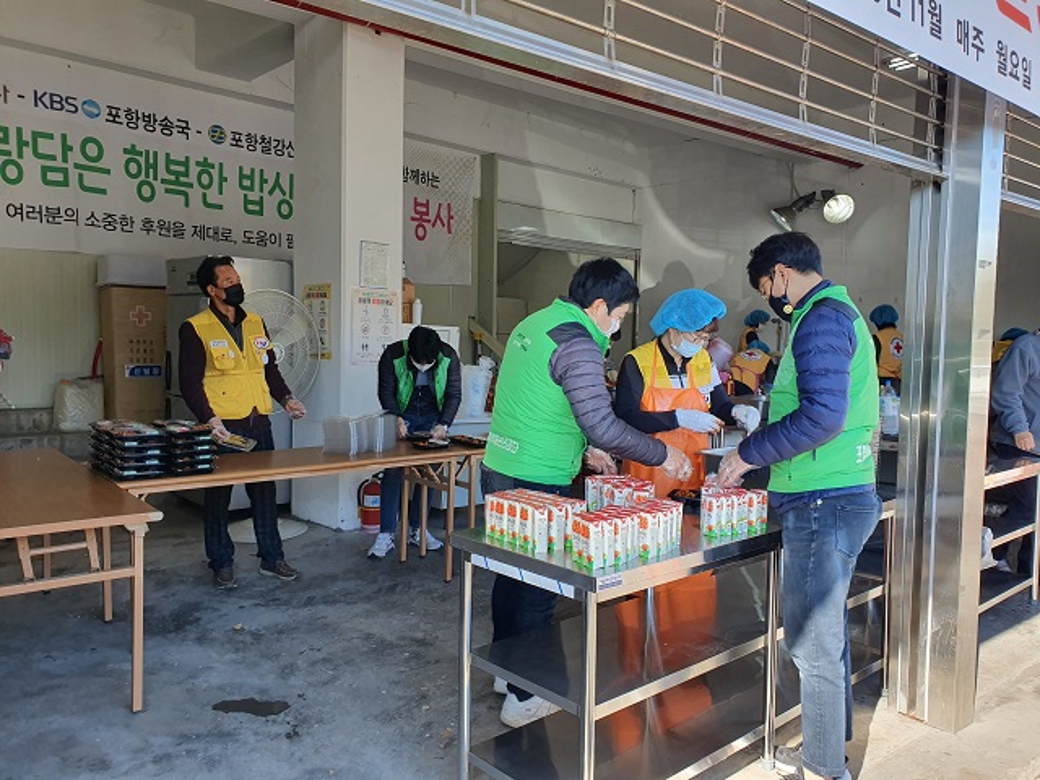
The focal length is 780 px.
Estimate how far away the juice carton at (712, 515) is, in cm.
229.1
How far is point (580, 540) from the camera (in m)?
1.974
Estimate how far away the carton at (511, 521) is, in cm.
217.2
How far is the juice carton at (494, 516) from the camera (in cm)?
223.9
